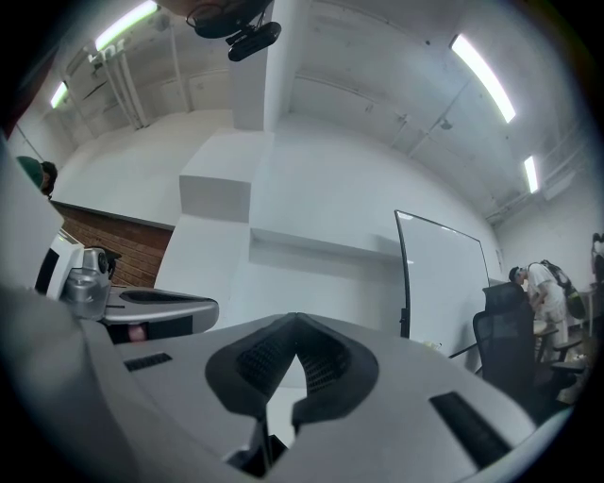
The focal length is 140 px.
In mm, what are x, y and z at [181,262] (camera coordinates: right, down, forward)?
(-554, 96, 553)

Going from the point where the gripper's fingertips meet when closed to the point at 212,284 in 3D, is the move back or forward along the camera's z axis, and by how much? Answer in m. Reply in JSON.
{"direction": "forward", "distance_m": 0.442}

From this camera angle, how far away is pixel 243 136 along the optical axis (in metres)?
0.742

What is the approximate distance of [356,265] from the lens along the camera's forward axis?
914 millimetres

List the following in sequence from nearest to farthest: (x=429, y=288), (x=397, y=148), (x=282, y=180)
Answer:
(x=429, y=288) < (x=282, y=180) < (x=397, y=148)

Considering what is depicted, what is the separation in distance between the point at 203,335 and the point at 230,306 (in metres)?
0.600

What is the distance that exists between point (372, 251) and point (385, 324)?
516 mm

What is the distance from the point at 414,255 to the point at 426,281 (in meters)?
0.159

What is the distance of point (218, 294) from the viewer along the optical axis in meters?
0.537

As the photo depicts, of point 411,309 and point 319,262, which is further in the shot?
point 319,262

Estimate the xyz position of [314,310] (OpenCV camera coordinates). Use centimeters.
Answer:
(8.4, 39.0, 76.2)

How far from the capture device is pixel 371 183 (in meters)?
1.080

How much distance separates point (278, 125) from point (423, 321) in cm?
186.5

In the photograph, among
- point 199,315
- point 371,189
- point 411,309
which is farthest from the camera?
point 371,189

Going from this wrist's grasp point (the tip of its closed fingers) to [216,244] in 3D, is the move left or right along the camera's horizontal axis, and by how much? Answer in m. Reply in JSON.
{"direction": "left", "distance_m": 0.387}

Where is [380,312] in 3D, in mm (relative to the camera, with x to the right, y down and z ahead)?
(543, 473, 825)

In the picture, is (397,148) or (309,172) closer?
(309,172)

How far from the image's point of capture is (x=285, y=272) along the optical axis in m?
0.813

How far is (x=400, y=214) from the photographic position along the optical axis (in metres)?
0.763

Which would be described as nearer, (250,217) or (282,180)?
(250,217)

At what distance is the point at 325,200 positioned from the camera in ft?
2.898

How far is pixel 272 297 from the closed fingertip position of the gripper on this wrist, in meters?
0.705

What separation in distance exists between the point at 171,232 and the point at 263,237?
1.992 ft

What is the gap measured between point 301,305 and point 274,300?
15.5 cm

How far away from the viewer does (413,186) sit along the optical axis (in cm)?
127.3

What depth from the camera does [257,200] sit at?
74.4 centimetres

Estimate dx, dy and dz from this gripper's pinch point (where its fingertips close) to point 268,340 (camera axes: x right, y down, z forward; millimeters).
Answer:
(-11, 4, -34)
